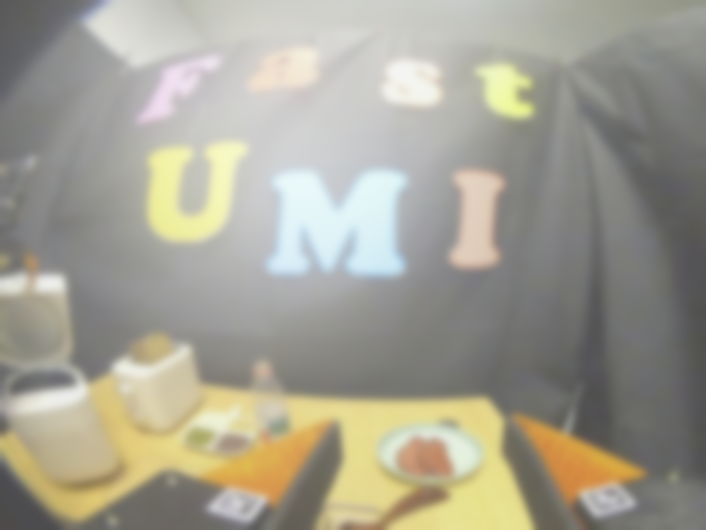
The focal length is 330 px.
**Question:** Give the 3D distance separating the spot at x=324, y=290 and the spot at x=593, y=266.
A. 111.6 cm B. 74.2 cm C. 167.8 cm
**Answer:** B.

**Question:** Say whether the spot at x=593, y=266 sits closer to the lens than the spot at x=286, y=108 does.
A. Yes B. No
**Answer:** A.

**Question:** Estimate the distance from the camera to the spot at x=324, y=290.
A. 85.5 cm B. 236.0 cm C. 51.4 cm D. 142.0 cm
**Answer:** A.

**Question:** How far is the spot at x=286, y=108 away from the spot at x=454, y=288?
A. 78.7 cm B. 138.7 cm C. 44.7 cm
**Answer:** A.

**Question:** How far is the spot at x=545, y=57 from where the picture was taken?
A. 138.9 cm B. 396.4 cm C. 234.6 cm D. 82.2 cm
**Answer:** D.

